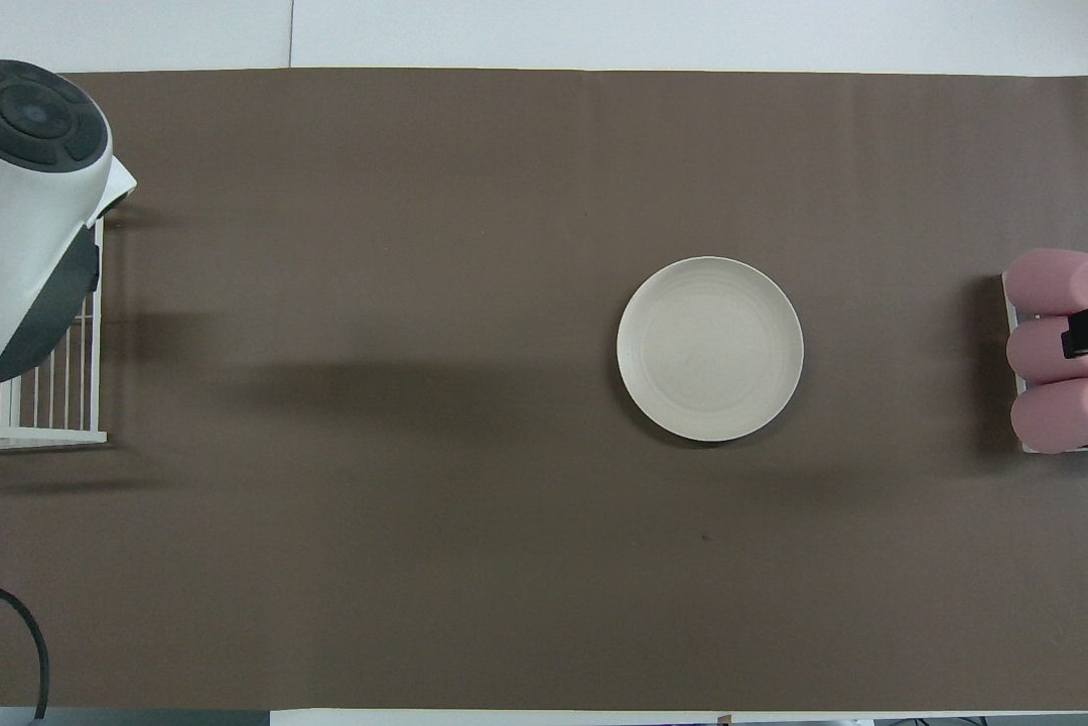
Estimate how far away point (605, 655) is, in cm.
81.6
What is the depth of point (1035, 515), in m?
0.84
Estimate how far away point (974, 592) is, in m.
0.82
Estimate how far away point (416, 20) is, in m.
0.91
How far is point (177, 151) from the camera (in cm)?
88.6
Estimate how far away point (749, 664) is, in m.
0.81
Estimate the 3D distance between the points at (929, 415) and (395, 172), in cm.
73.6
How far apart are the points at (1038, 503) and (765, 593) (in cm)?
35.3
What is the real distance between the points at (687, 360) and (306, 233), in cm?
50.7
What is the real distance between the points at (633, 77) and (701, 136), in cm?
11.7
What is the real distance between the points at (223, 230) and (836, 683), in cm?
93.5
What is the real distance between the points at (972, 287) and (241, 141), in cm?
95.1
